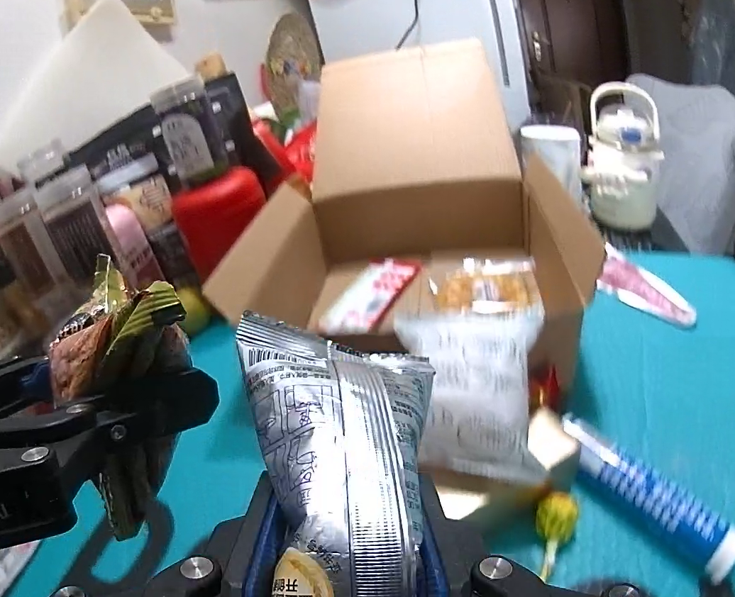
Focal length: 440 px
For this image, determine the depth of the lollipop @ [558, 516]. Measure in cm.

Approximately 19.7 centimeters.

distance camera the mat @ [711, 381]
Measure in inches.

Approximately 10.5 inches.

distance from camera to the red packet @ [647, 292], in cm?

Approximately 36.2 centimeters.

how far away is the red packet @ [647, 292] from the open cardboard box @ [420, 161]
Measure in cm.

Approximately 27.2 centimeters.

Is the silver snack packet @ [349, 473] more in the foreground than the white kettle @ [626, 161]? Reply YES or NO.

YES.

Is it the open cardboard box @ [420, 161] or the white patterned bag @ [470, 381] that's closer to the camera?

The white patterned bag.

